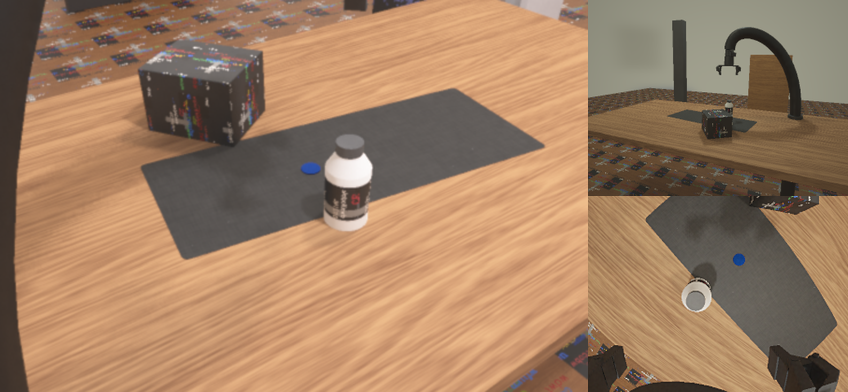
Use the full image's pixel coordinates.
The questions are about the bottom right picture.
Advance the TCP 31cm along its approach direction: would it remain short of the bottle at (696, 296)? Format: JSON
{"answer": false}

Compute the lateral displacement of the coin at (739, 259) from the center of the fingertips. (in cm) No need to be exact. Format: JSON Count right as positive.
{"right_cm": 7}

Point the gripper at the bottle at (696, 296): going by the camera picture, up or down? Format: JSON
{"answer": "up"}

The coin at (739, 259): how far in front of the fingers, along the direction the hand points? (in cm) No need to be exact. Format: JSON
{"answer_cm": 26}

